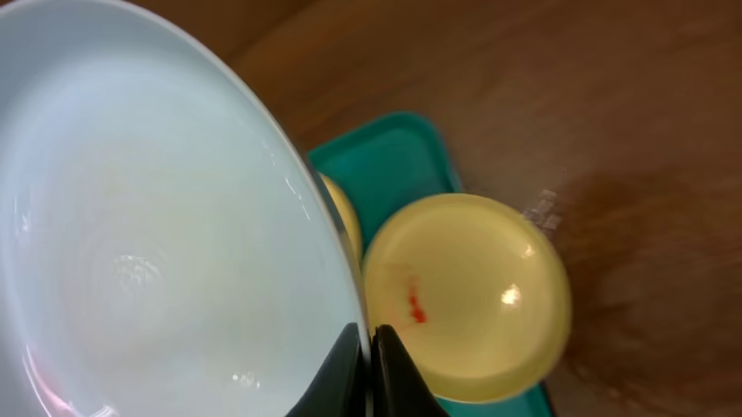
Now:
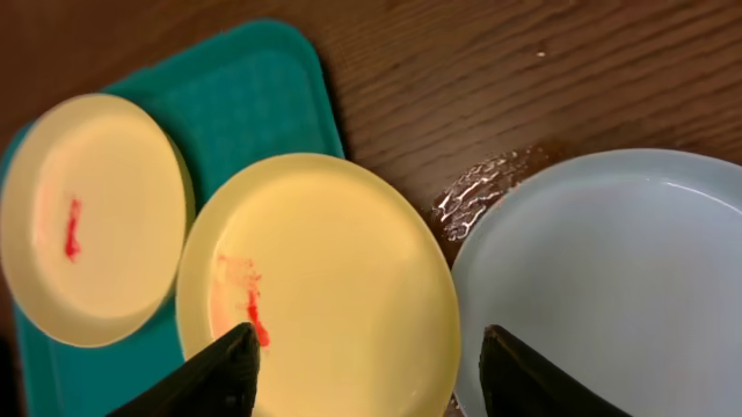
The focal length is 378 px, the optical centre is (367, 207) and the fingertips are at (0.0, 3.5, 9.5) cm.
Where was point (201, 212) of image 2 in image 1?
[375, 234]
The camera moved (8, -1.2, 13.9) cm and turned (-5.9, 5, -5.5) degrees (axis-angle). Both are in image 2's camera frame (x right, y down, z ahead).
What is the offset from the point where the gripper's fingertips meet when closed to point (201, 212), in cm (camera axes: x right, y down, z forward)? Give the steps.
Same point in image 1: (375, 234)
Lens distortion: small
Corrected for the turn = (375, 234) rotated by (5.9, -5, 5.5) degrees = (341, 194)
Parallax in x = 341 - 201 = 140 px
Pixels from centre = 341 - 367 = -26 px
Depth = (focal length * move right - pixels from centre * move ahead) / parallax = (378 * 8 - (-26) * 13.9) / 140 = (3024 - (-361.4)) / 140 = 3385.4 / 140 = 24.2 cm
Right of the camera = (x - centre x) * depth / focal length = (201 - 367) * 24.2 / 378 = -10.6 cm
Down from the camera = (y - centre y) * depth / focal length = (212 - 207) * 24.2 / 378 = 0.3 cm
Offset = (right, down, depth) - fingertips = (-10.6, 0.3, 24.2) - (0.0, 3.5, 9.5) = (-10.6, -3.2, 14.7) cm
Between the fingers? no
